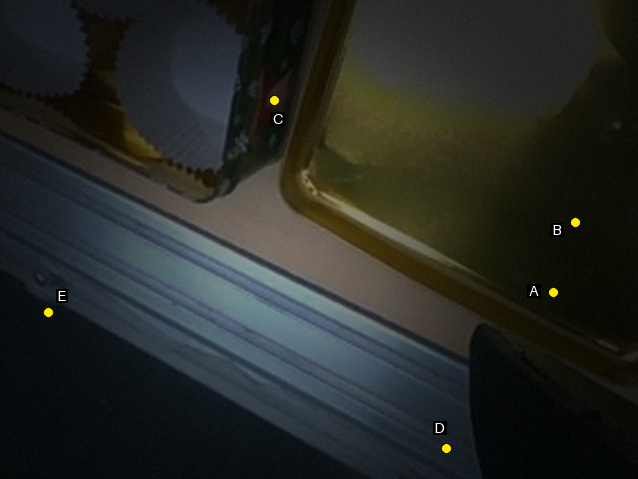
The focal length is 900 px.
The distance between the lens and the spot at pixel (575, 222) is 35.8 cm.
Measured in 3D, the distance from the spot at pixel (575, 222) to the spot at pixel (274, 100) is 13.0 cm.
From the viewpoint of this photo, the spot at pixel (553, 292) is 37.3 cm away.
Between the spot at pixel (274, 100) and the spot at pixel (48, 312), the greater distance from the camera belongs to the spot at pixel (48, 312).
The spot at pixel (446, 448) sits 43.1 cm from the camera.
